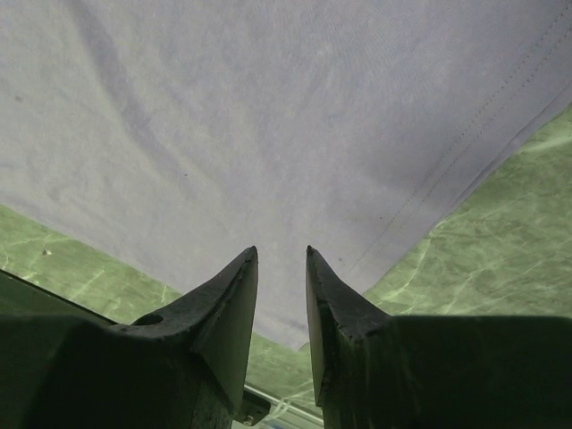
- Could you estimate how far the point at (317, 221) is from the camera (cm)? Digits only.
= 22
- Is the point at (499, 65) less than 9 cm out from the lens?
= Nope
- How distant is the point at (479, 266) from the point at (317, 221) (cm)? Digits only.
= 10
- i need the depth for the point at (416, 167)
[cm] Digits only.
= 19
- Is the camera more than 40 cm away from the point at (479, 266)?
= Nope
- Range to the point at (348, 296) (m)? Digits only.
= 0.09
